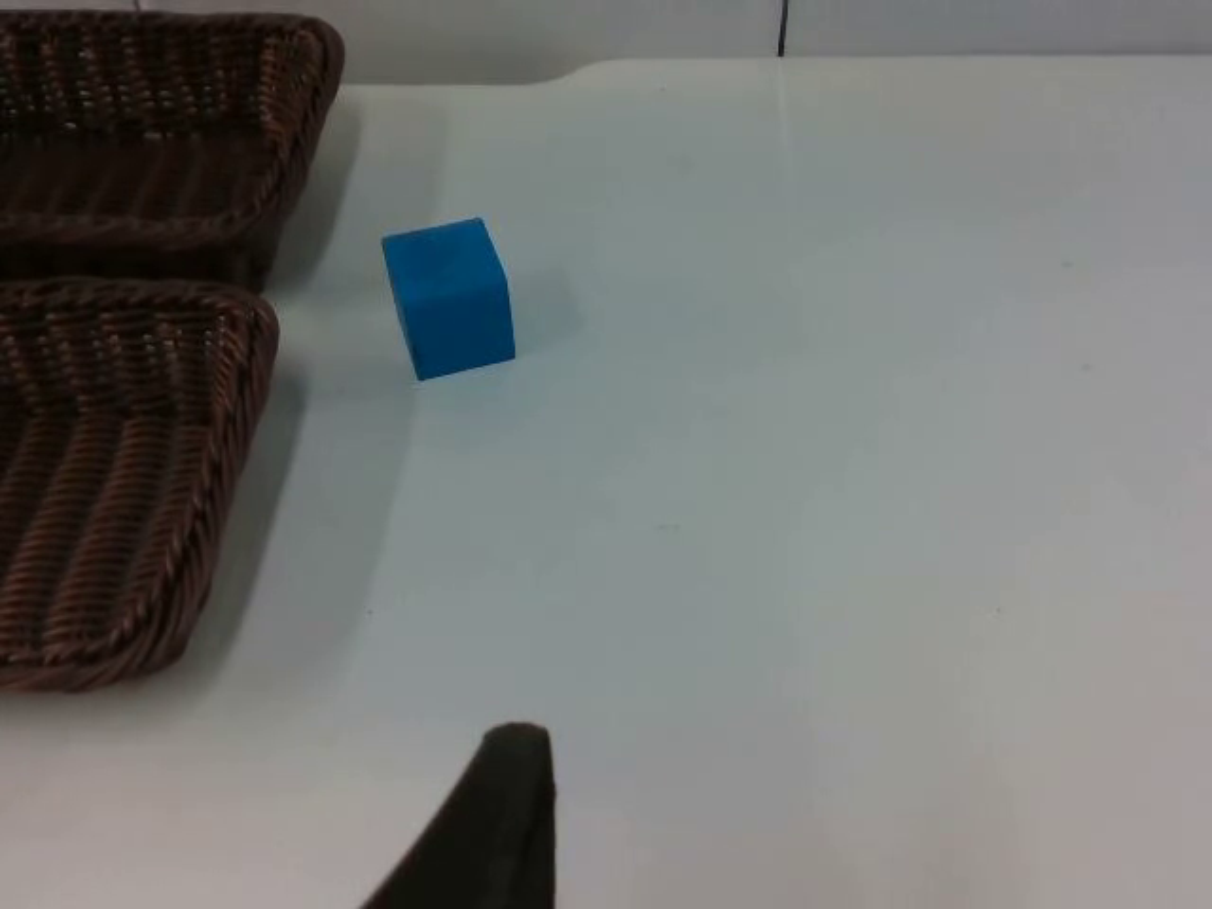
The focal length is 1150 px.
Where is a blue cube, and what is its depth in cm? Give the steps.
Position in the image: (449, 298)
Opposite edges: (435, 228), (469, 367)
Span in pixels = √((469 − 435)² + (367 − 228)²) = 143 px
Real span ≈ 6.6 cm
Distance from the camera = focal length × real span ÷ span in pixels = 1150 × 6.6 ÷ 143 = 53.1 cm
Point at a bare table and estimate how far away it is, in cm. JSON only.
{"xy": [851, 472], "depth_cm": 50.3}
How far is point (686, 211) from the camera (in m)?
0.63
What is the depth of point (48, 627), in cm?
44.4
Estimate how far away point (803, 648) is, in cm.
44.6
